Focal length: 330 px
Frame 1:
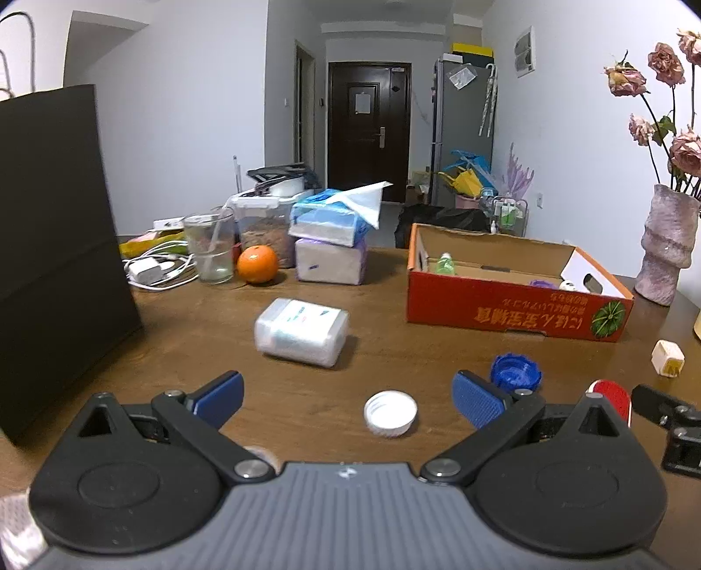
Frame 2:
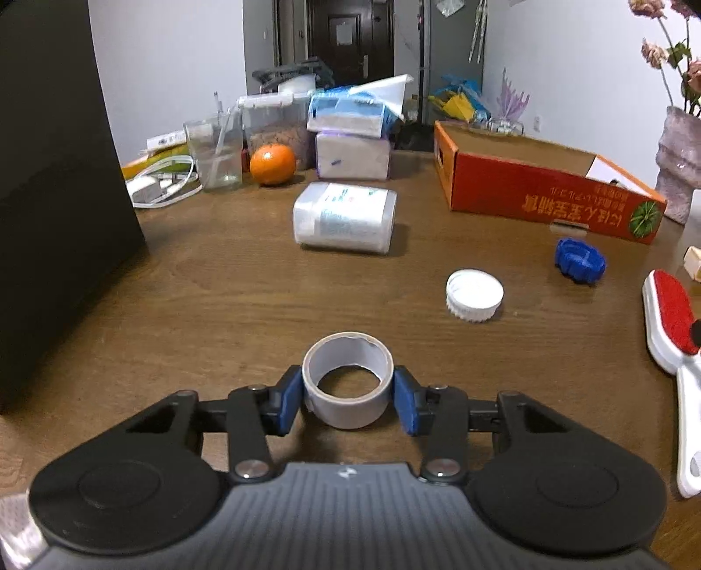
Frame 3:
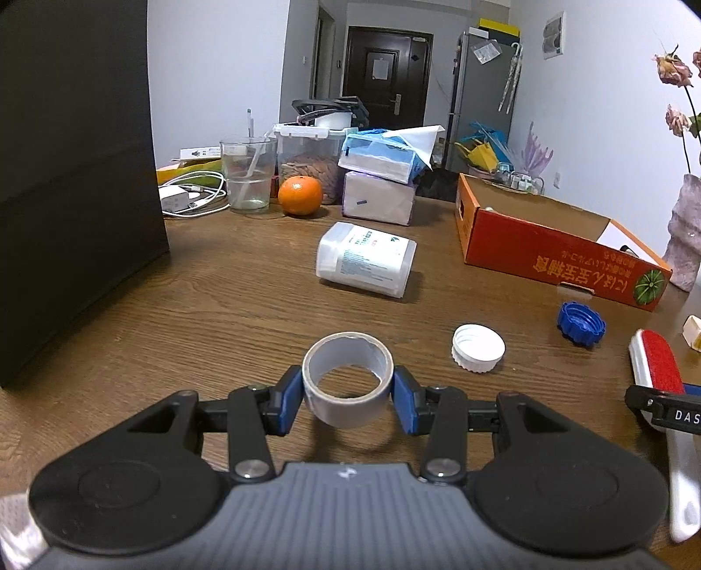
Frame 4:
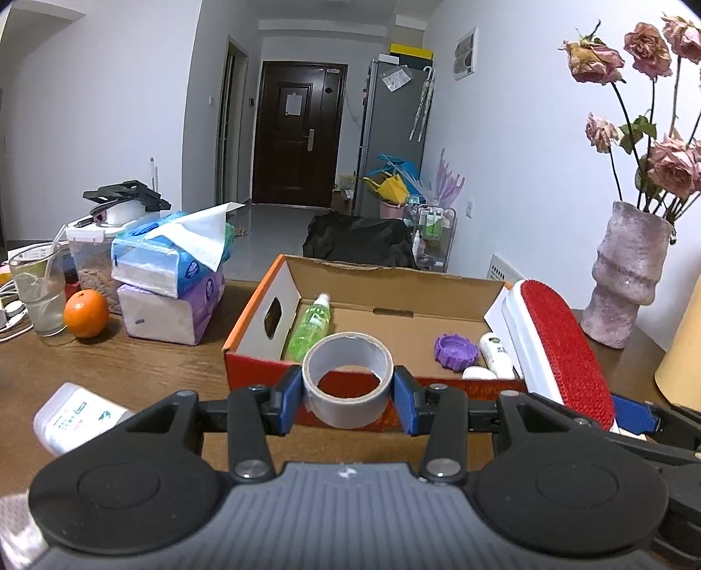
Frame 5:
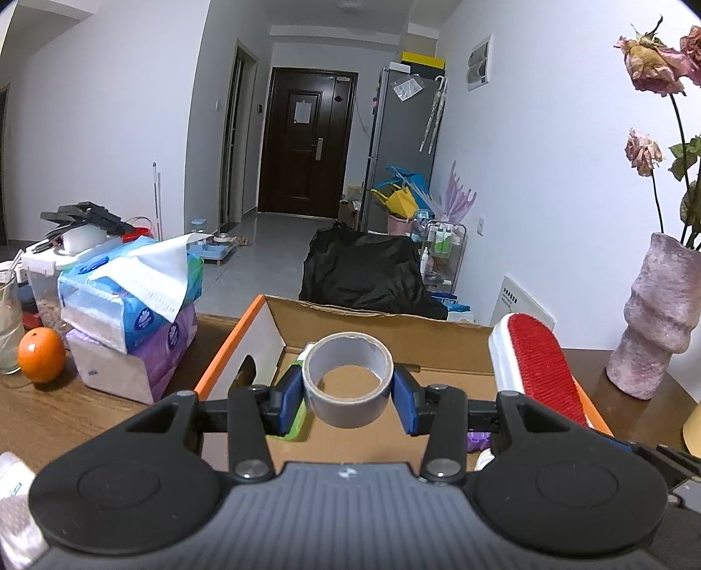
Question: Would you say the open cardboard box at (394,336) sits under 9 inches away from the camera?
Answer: No

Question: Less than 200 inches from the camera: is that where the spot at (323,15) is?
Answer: Yes

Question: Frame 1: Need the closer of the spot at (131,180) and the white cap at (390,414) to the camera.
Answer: white cap at (390,414)

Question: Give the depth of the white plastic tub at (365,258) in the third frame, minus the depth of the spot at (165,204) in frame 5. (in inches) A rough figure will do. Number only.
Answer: -78

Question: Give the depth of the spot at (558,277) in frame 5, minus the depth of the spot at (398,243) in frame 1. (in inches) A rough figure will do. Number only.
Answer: -21

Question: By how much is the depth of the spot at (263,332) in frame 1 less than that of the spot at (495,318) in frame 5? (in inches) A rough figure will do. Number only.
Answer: 41

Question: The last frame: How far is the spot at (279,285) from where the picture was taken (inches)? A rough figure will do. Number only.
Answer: 92

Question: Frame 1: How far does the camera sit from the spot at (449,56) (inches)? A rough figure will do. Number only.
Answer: 91

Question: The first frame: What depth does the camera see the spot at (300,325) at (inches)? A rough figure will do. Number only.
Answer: 13

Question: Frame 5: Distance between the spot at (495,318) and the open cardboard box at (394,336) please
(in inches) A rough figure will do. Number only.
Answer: 46

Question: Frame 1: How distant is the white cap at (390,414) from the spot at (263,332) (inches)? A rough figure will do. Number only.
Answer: 6

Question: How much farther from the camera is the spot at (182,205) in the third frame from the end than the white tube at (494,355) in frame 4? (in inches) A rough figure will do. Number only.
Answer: 4

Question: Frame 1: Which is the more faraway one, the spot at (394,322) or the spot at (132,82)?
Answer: spot at (132,82)

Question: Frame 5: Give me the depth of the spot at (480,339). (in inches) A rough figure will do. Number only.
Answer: 14

